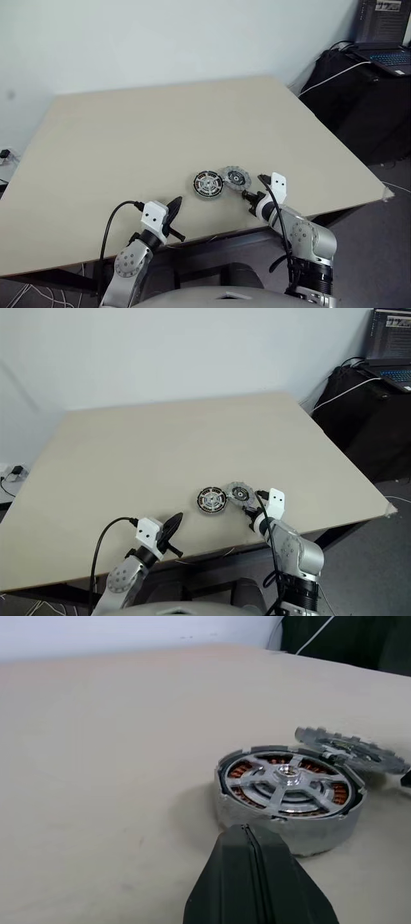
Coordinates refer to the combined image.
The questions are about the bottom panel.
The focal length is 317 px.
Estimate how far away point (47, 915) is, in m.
0.135
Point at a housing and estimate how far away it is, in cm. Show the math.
Position in the image: (290, 802)
Edge pixels: (218, 765), (357, 820)
Apparent size = √((357 - 218)² + (820 - 765)²) = 149 px
Physical size ≈ 8.9 cm
Distance from the camera = focal length · physical size / apparent size = 317 · 8.9 / 149 = 18.9 cm
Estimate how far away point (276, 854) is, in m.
0.073
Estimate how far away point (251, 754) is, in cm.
21.9
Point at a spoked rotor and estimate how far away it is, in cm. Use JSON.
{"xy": [290, 780], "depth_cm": 18.8}
